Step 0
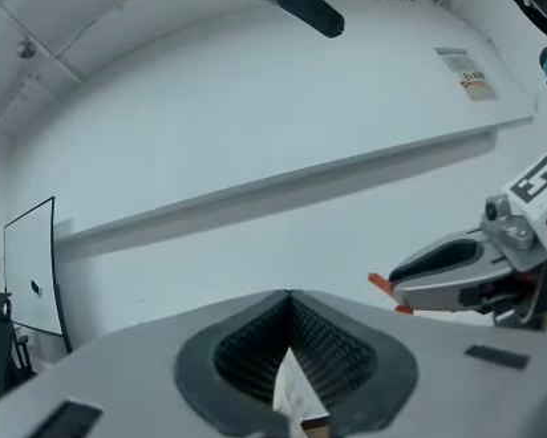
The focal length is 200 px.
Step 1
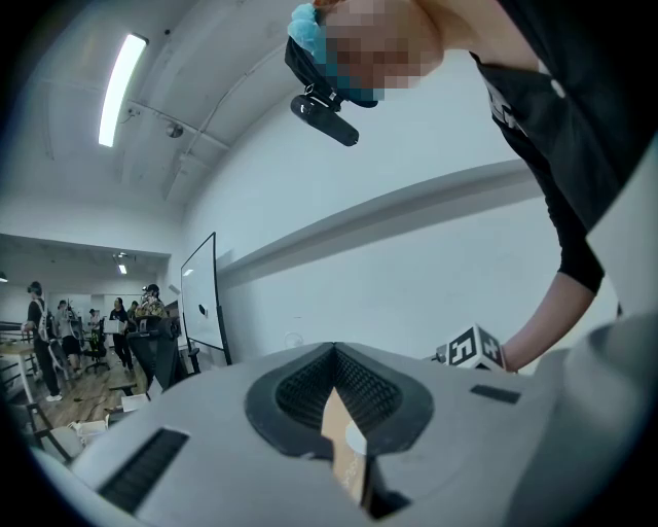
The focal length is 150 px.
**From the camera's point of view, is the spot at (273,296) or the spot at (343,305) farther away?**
spot at (273,296)

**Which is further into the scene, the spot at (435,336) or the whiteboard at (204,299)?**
whiteboard at (204,299)

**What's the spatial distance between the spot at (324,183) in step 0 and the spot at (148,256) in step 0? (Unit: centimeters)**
114.0

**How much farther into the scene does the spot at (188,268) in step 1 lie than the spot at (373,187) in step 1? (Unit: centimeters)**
68.3

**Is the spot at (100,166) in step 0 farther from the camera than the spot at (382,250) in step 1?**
yes

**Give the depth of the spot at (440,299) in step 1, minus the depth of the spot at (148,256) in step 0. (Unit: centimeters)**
-52.5

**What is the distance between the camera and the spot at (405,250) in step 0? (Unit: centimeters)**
93.6

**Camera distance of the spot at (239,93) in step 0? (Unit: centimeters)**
102.9

